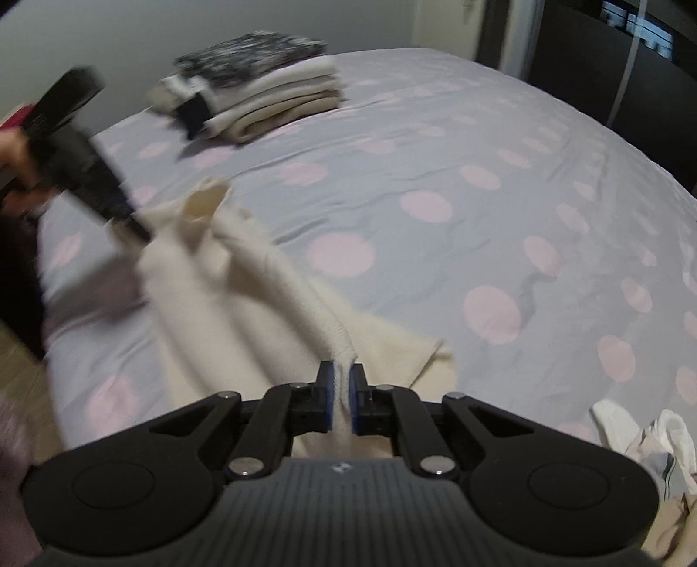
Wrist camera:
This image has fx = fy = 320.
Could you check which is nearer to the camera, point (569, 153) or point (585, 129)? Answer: point (569, 153)
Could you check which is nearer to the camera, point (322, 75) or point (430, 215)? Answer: point (430, 215)
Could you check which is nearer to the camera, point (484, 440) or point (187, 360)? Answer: point (484, 440)
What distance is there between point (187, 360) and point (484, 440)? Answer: 24.7 cm
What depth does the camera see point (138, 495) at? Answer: 4.0 cm
